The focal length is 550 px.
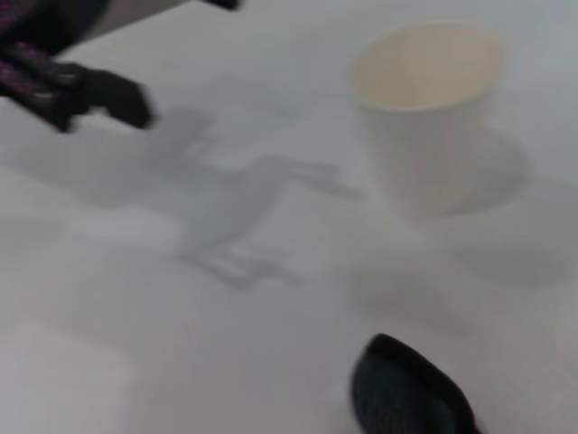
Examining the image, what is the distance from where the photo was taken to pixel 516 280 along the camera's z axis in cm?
26.9

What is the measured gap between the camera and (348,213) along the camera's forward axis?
31.8cm

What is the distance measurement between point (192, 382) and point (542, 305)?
16.9 cm

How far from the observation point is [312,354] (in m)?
0.26

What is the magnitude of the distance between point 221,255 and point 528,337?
0.17m

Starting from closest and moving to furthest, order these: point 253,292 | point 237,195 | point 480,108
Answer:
point 480,108 < point 253,292 < point 237,195

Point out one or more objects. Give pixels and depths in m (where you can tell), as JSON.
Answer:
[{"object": "cup", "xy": [429, 118], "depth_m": 0.245}, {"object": "rag", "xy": [405, 391]}]

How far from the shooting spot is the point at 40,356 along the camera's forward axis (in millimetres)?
292

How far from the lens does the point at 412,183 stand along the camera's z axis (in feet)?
0.95

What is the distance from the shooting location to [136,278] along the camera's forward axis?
12.45 inches

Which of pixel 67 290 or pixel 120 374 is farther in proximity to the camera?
pixel 67 290

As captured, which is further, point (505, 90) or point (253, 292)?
point (505, 90)

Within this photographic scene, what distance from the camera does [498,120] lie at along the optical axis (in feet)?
1.13

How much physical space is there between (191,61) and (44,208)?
0.18m

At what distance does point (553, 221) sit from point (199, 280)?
7.55 inches

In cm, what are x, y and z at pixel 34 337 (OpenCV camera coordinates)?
(-14.2, 6.5, 30.1)

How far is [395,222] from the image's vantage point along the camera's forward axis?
30.7 centimetres

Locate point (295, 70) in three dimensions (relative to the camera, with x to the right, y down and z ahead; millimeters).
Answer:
(0, -115, 427)
